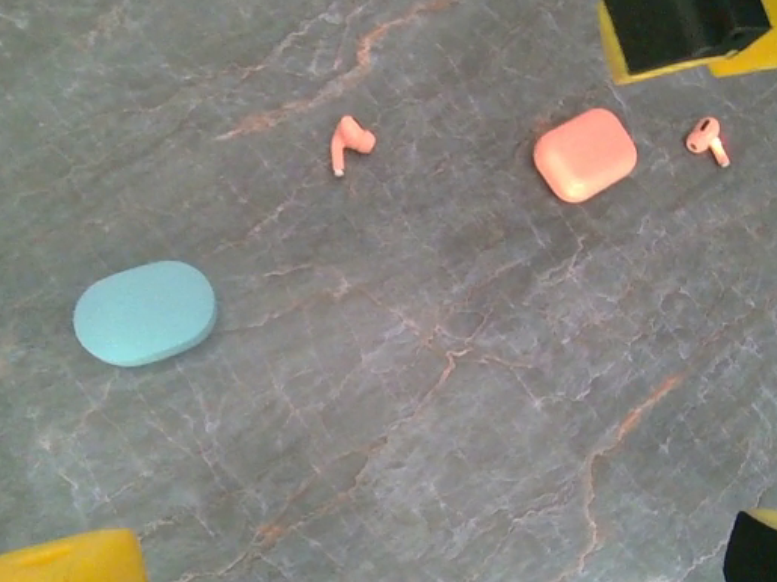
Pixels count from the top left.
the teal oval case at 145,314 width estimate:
5.9 cm
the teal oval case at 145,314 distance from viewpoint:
26.1 cm
